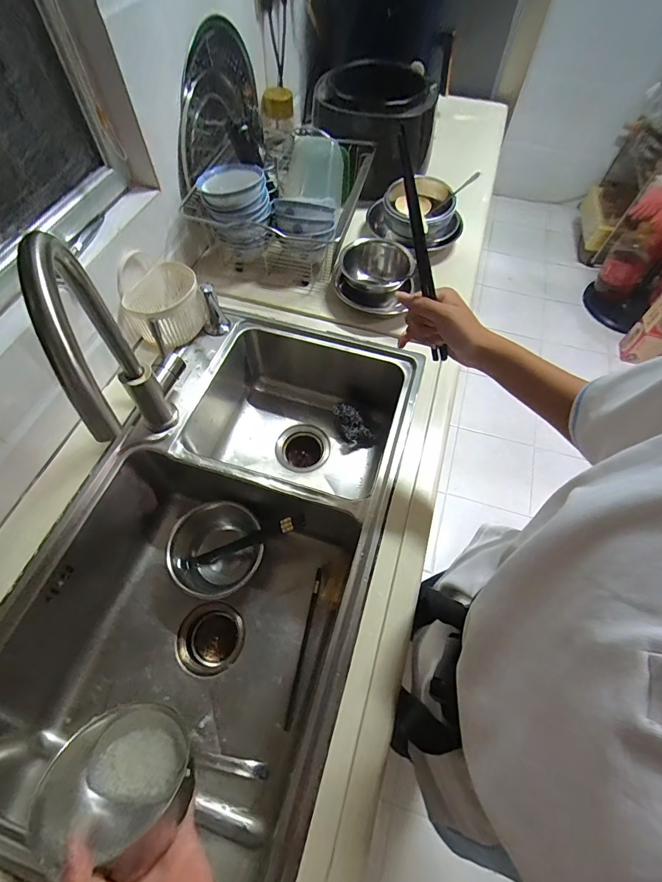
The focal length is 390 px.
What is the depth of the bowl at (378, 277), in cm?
74.7
